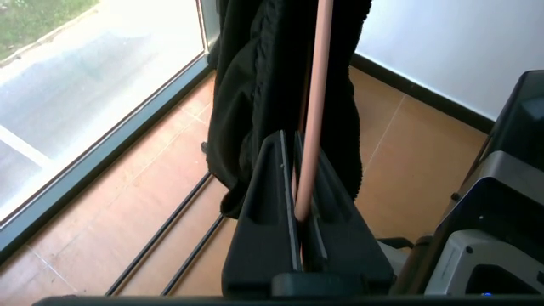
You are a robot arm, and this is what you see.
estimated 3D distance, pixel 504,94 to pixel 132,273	1.94 m
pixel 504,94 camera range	1.37 m
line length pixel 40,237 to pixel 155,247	0.52 m
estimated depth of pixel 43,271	1.16 m
